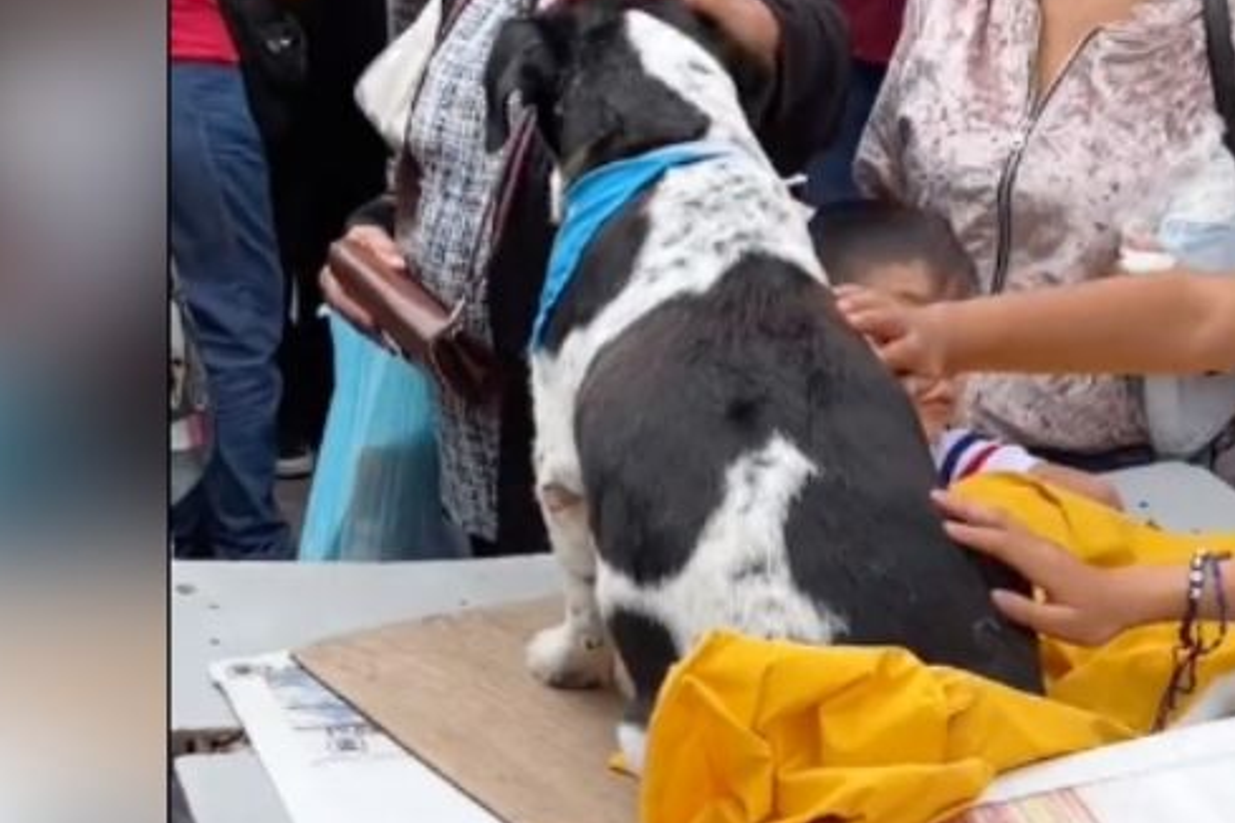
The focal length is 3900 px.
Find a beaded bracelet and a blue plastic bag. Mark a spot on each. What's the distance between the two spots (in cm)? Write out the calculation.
Beaded bracelet: pixel (1190, 637), depth ≈ 282.5 cm
Blue plastic bag: pixel (377, 463), depth ≈ 348.9 cm
Gap in the image plane ≈ 65.8 cm
Depth gap = 348.9 - 282.5 = 66.4 cm
Straight-line distance = sqrt(gap in the image plane^2 + depth gap^2) = sqrt(65.8^2 + 66.4^2) = 93.5 cm
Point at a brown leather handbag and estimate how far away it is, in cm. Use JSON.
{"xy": [410, 321], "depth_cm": 339.1}
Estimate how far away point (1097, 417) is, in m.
3.35
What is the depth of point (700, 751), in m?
2.50
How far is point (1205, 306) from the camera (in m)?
3.14
